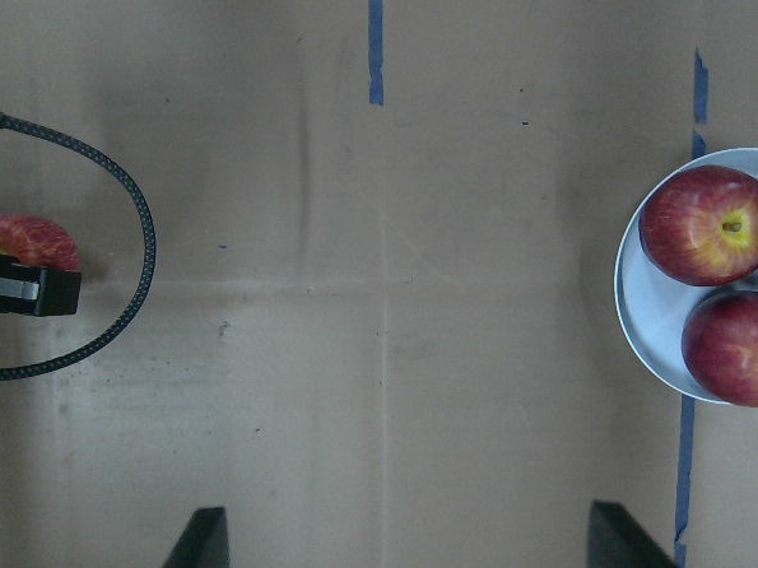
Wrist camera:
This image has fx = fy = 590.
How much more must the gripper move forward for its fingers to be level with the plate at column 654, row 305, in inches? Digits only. 10.8
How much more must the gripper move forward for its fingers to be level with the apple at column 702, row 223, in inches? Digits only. 8.4
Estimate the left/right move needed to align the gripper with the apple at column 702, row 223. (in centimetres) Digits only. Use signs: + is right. 19.5
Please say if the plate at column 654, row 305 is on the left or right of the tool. right
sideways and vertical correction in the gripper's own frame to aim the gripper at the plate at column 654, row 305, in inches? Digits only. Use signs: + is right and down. (7.8, -1.2)
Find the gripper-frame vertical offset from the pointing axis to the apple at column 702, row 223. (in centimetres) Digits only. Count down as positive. -8.8
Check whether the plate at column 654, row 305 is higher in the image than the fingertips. yes
